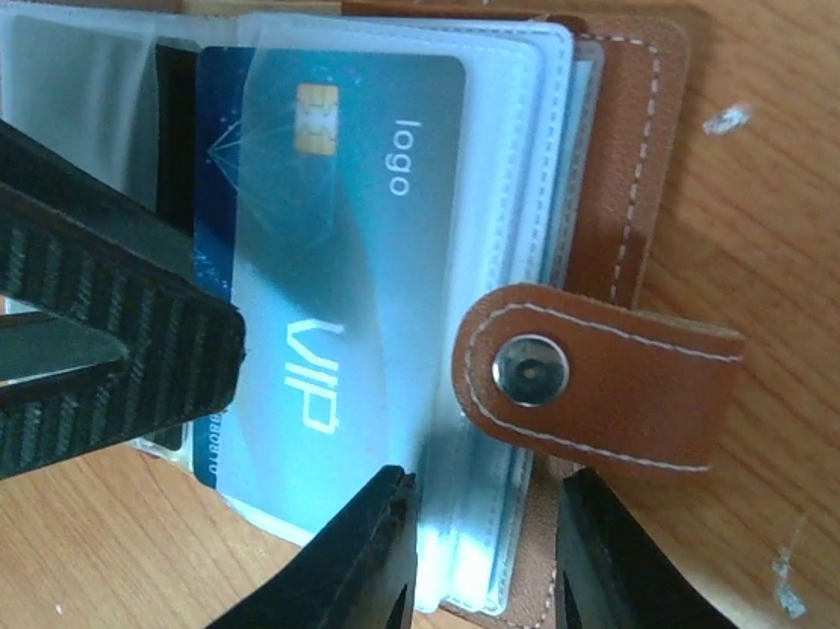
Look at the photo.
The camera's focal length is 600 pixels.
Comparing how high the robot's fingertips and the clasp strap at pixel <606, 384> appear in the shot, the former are lower.
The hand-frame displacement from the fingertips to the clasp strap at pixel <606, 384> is 1.4 centimeters right, 2.7 centimeters up and 0.8 centimeters back.
